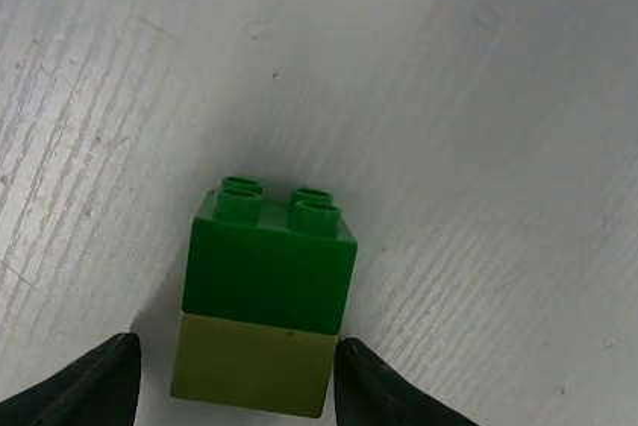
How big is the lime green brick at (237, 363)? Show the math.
True span: about 3.1 cm
Opposite edges: (175, 355), (328, 377)
Apparent span = sqrt((328 - 175)^2 + (377 - 355)^2) = 155 px
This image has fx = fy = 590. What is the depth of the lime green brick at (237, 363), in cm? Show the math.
Distance from the camera = focal length * true span / apparent span = 590 * 3.1 / 155 = 11.8 cm
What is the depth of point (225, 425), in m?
0.16
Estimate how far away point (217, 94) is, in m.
0.13
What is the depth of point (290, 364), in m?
0.12
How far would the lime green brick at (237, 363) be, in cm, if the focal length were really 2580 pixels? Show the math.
Distance from the camera = focal length * true span / apparent span = 2580 * 3.1 / 155 = 51.6 cm
